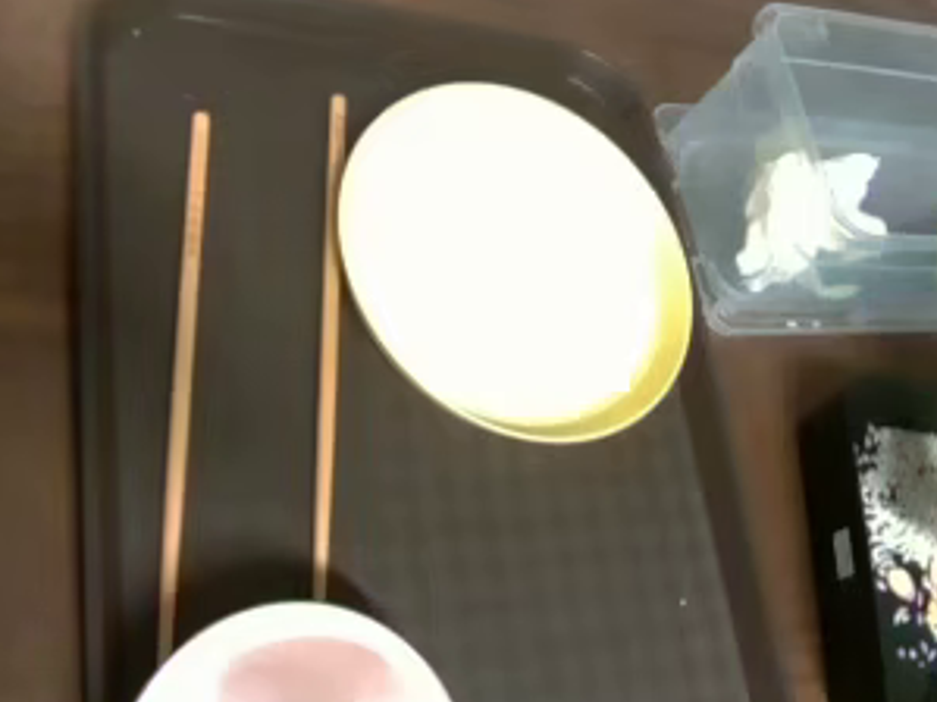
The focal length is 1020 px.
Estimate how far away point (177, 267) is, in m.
0.421
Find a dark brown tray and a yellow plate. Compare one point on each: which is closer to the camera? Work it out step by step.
Dark brown tray: pixel (549, 559), depth: about 44.5 cm
Yellow plate: pixel (509, 242), depth: about 49.3 cm
Depths: 44.5 < 49.3
Closer to the camera: dark brown tray
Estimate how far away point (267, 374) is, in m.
0.421
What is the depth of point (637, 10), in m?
0.602
